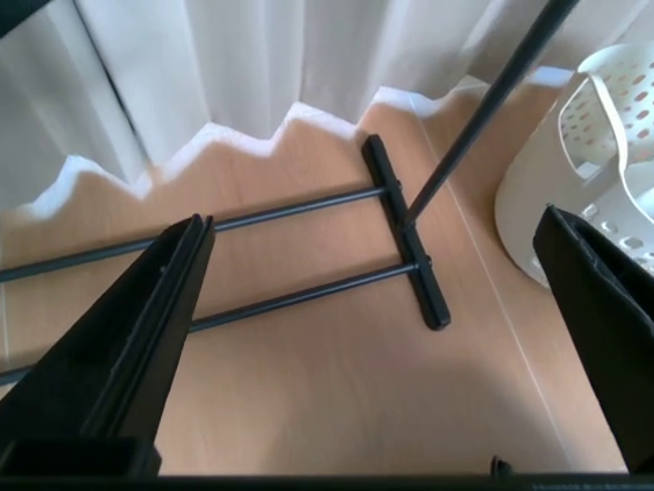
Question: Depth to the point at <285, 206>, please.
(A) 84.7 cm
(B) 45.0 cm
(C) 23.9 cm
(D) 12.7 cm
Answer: A

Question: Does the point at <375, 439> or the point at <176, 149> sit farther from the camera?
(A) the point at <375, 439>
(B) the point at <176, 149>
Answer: B

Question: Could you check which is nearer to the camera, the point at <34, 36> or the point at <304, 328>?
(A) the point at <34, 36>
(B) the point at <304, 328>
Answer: A

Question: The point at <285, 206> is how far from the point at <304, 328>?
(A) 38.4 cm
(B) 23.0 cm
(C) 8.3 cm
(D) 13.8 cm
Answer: B

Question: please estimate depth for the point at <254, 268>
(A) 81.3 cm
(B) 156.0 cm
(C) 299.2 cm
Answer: A

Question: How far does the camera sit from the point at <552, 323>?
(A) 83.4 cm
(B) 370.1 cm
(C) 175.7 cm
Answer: A

